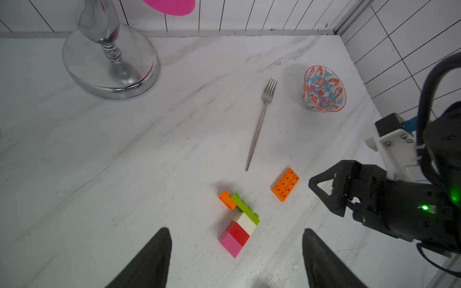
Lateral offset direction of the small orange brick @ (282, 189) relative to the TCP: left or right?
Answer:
right
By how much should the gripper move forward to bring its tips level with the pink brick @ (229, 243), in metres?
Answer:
0.100 metres
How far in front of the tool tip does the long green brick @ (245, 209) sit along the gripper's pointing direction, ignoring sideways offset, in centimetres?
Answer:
13.8 centimetres
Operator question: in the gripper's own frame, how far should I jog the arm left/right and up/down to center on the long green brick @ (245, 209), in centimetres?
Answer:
1.2 centimetres to the right, 13.0 centimetres down
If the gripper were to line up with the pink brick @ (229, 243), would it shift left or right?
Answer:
left
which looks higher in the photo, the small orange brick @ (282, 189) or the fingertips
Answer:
the small orange brick @ (282, 189)
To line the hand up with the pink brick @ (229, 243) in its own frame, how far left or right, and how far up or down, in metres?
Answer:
0.014 metres to the left, 0.157 metres down
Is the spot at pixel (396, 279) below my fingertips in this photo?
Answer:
yes
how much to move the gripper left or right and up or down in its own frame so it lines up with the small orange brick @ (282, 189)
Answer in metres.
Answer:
0.089 metres to the right, 0.137 metres down
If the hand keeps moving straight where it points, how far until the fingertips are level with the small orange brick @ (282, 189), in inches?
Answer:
7.6 inches
